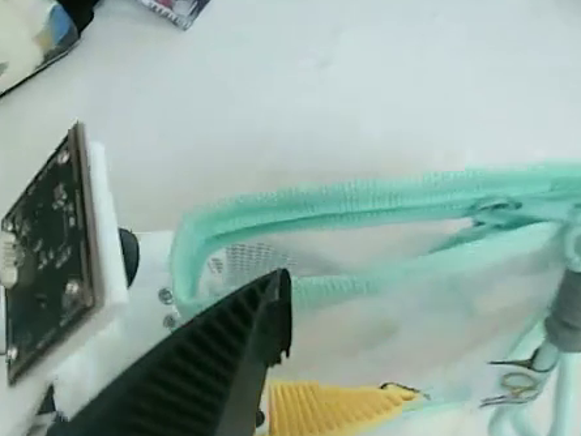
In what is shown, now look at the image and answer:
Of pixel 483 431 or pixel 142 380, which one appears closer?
pixel 142 380

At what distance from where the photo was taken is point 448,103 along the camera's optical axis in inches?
16.84

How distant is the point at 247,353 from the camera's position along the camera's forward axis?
10.7 cm

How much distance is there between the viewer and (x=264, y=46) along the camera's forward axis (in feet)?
1.60

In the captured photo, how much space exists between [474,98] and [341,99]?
0.327ft

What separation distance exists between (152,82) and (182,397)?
42.5cm

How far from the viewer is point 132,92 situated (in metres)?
0.48

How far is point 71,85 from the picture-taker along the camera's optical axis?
0.50 meters

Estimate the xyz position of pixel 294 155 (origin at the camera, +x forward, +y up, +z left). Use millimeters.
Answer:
(425, 45, -3)

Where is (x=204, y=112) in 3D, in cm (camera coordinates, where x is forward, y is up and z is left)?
(46.0, 8.2, 6.7)

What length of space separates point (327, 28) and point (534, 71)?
0.17m

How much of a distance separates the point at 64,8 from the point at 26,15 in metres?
0.04

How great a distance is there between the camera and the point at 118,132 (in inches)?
18.22

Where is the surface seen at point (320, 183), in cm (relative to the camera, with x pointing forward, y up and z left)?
(41.0, 2.4, -2.1)

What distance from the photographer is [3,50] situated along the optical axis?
46.3 centimetres

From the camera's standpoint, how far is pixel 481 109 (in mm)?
420

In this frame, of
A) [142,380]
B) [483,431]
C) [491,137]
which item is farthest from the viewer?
[491,137]

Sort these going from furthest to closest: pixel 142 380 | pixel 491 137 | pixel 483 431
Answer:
pixel 491 137
pixel 483 431
pixel 142 380

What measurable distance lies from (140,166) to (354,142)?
0.521 feet

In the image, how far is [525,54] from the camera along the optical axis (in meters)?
0.44

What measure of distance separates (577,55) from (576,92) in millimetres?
38

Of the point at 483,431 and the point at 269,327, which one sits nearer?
the point at 269,327

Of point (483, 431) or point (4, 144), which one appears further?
point (4, 144)
